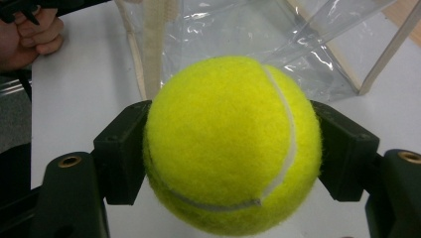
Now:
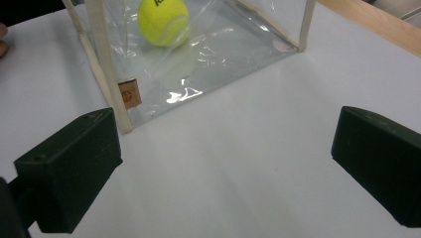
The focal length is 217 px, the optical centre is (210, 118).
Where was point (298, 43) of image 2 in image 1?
[360, 86]
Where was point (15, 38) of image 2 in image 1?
[69, 29]
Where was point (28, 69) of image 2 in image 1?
[79, 68]
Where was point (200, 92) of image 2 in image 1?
hidden
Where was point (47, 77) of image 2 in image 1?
[95, 81]
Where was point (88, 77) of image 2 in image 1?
[133, 88]
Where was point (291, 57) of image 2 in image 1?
[347, 100]
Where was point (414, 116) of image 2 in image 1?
out of view
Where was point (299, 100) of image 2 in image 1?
hidden
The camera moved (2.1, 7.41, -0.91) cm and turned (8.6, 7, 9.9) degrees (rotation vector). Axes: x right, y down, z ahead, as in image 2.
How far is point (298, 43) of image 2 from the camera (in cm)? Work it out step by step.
In image 1: (360, 86)
Lens distortion: small
Without the rotation = (360, 86) rotated by (-8.6, -7, -9.9) degrees = (317, 99)
Parallax in y = 99 - 43 = 56 px
Pixels from centre = 99 - 118 = -19 px
Depth = (focal length * move down - pixels from centre * move ahead) / parallax = (217 * 7.41 - (-19) * (-0.91)) / 56 = (1607.97 - 17.29) / 56 = 1590.68 / 56 = 28.4 cm
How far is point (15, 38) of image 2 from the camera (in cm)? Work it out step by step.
In image 1: (69, 29)
Lens distortion: small
Without the rotation = (69, 29) rotated by (-8.6, -7, -9.9) degrees = (24, 87)
Parallax in y = 87 - 38 = 49 px
Pixels from centre = 87 - 118 = -31 px
Depth = (focal length * move down - pixels from centre * move ahead) / parallax = (217 * 7.41 - (-31) * (-0.91)) / 49 = (1607.97 - 28.21) / 49 = 1579.76 / 49 = 32.2 cm
